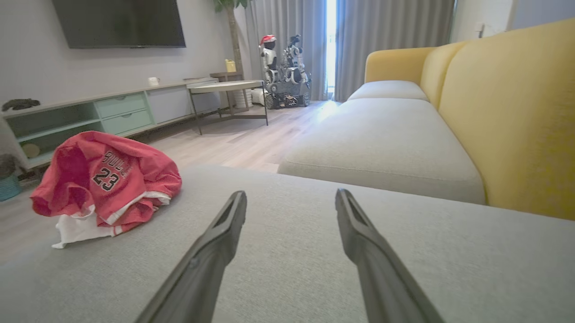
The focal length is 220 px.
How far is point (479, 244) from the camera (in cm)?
27.8
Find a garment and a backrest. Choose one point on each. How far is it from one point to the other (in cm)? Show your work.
Garment: pixel (110, 178), depth: about 36.9 cm
Backrest: pixel (508, 95), depth: about 51.3 cm
Gap across the image: about 86.3 cm
Depth gap = 51.3 - 36.9 = 14.4 cm
Straight-line distance = sqrt(gap across the image^2 + depth gap^2) = sqrt(86.3^2 + 14.4^2) = 87.5 cm
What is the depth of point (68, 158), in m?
0.336
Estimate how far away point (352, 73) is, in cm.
344.8
